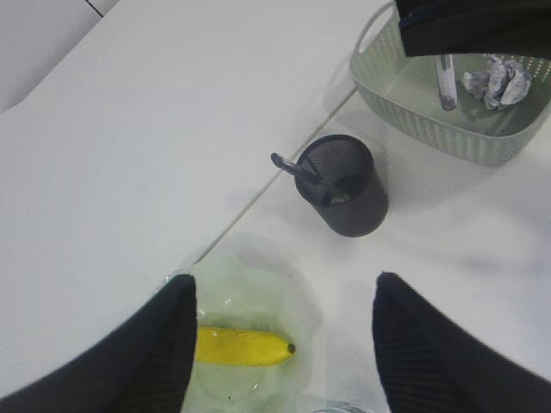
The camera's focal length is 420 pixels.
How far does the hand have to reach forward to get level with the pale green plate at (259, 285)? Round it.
31 centimetres.

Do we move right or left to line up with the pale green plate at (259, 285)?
Left.

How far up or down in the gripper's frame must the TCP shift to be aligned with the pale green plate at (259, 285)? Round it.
20 centimetres down.

